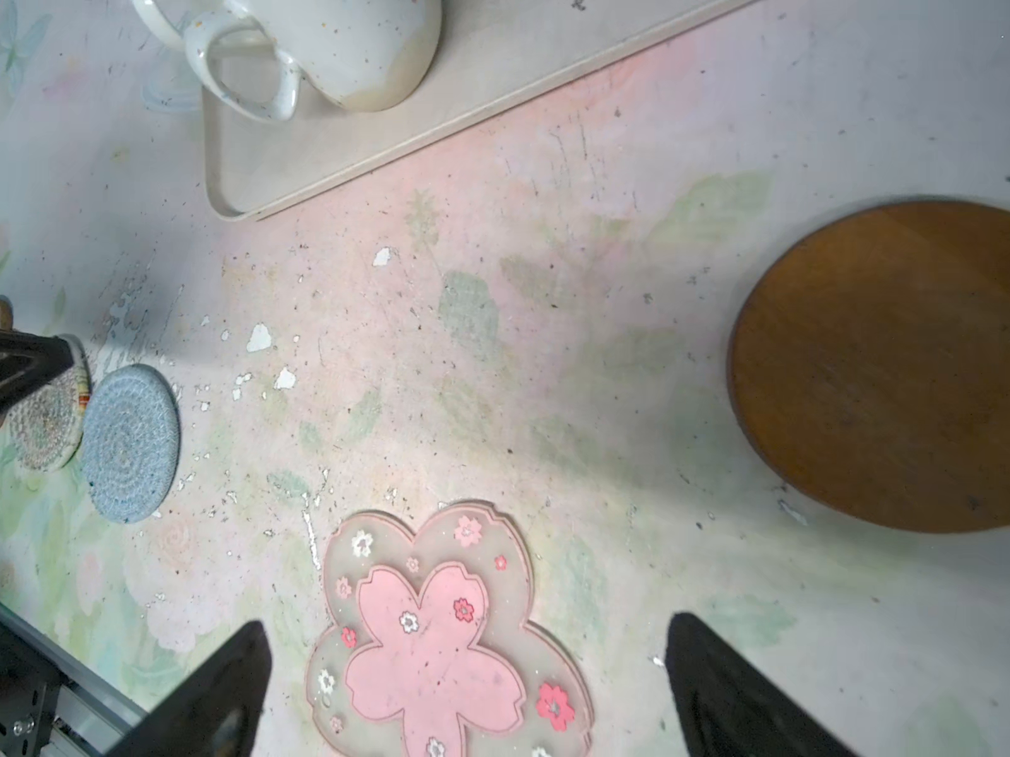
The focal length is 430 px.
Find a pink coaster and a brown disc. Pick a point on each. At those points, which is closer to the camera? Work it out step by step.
Pink coaster: at (432, 642), depth ≈ 21.6 cm
Brown disc: at (903, 366), depth ≈ 15.1 cm
Compare the depths: 15.1 < 21.6
Closer to the camera: brown disc
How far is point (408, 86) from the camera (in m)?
0.24
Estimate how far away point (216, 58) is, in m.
0.20
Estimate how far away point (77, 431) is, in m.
0.34
